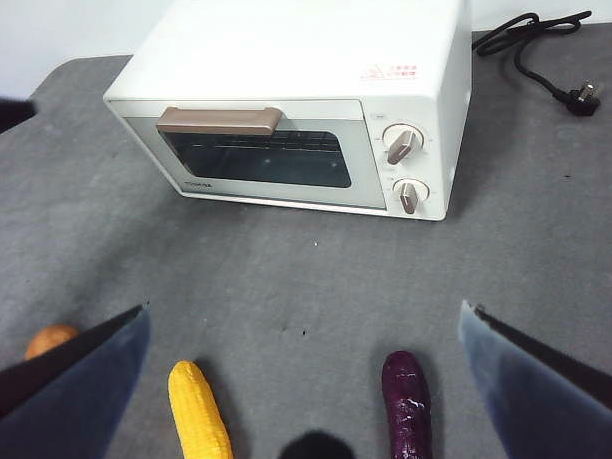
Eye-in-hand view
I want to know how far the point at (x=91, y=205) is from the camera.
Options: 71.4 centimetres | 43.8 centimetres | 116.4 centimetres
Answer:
71.4 centimetres
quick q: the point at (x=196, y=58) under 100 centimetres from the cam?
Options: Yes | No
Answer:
Yes
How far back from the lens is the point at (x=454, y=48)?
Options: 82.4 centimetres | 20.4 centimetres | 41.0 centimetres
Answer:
41.0 centimetres
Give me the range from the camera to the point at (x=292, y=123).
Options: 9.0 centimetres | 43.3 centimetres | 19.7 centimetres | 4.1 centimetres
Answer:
43.3 centimetres
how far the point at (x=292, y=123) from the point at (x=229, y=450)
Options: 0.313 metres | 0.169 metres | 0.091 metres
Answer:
0.313 metres
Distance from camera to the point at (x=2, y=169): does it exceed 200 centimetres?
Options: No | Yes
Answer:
No
